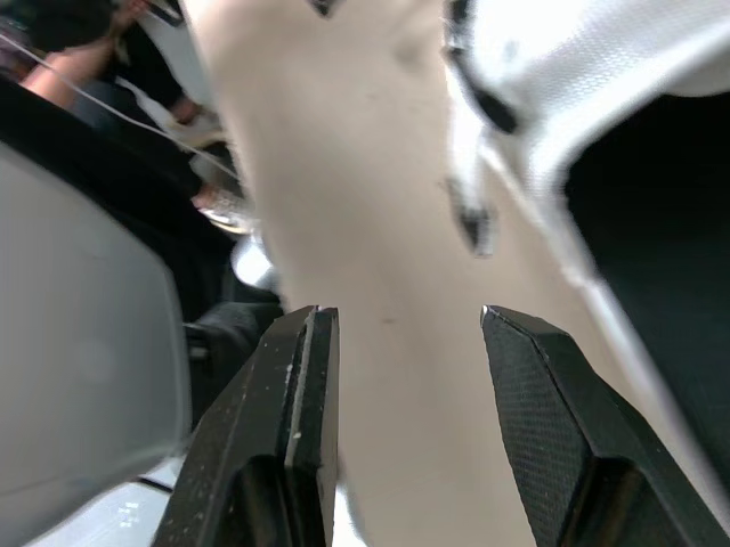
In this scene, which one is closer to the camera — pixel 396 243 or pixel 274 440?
pixel 274 440

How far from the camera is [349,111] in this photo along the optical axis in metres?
0.22

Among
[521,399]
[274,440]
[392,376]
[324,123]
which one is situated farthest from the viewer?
[324,123]

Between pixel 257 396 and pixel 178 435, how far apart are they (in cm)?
17.0

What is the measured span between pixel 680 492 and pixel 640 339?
0.258 ft

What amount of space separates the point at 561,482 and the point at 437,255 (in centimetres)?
11.0

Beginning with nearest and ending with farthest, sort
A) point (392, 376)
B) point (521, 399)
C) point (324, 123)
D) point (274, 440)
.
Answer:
point (274, 440)
point (521, 399)
point (392, 376)
point (324, 123)

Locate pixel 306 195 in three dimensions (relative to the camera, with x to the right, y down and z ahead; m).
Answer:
(-0.029, -0.040, 0.217)

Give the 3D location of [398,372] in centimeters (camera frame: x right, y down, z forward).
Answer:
(1.2, 3.4, 16.1)

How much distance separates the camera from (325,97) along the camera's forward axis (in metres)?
0.23

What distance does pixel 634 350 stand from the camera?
122 millimetres

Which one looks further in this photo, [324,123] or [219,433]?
[324,123]

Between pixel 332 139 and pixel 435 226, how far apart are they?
81 mm

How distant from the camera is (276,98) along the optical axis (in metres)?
0.26

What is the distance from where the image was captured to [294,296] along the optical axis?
201 mm

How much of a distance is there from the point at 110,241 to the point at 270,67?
0.455ft

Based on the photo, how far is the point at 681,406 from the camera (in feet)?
0.37

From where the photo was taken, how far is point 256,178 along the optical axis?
0.797 feet

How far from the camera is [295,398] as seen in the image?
0.209 ft

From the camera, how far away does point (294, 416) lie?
61 millimetres

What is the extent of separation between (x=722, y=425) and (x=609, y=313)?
0.122 ft

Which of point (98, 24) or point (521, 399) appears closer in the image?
point (521, 399)

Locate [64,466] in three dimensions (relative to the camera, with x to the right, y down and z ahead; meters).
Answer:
(-0.111, 0.070, 0.162)
